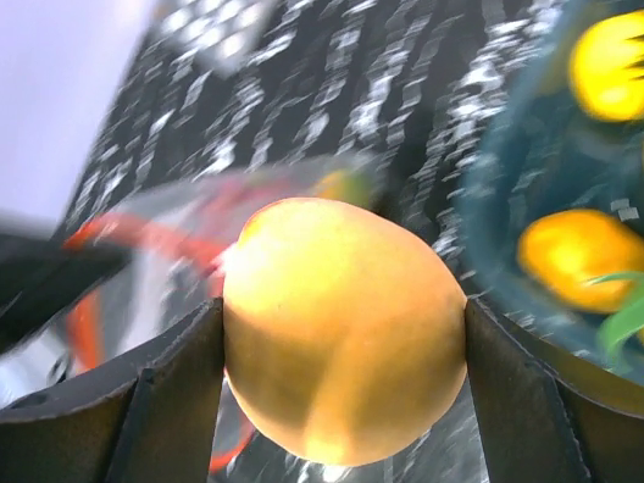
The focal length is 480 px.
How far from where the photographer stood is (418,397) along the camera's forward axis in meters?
0.127

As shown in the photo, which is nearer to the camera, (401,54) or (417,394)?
(417,394)

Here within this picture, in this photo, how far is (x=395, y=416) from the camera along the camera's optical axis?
0.126 meters

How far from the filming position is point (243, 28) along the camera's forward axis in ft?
1.948

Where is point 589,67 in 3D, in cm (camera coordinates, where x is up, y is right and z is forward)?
(12.7, 19.5, 33.5)

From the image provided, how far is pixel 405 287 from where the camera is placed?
0.126 metres

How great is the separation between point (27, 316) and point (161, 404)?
0.707 ft

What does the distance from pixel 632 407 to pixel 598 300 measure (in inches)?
11.54

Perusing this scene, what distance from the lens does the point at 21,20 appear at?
24.13 inches

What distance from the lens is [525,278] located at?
0.385m

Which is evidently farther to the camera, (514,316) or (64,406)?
(514,316)

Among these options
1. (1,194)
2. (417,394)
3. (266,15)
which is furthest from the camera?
(1,194)

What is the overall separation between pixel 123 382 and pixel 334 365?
0.053 meters

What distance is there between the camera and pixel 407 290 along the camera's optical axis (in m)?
0.125

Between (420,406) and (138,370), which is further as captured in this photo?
(420,406)

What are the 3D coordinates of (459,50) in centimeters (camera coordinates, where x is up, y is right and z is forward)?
(18.3, 13.2, 45.0)

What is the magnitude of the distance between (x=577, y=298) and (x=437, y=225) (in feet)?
0.470

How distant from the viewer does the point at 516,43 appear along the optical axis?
0.424 meters

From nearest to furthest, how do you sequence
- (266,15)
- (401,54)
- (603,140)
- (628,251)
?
(628,251) < (603,140) < (401,54) < (266,15)

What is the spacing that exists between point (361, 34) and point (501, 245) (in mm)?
273

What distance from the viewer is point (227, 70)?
0.596 meters

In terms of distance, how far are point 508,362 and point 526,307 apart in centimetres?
30.9

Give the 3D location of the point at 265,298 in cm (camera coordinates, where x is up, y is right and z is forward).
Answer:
(-1.5, -1.5, 12.7)
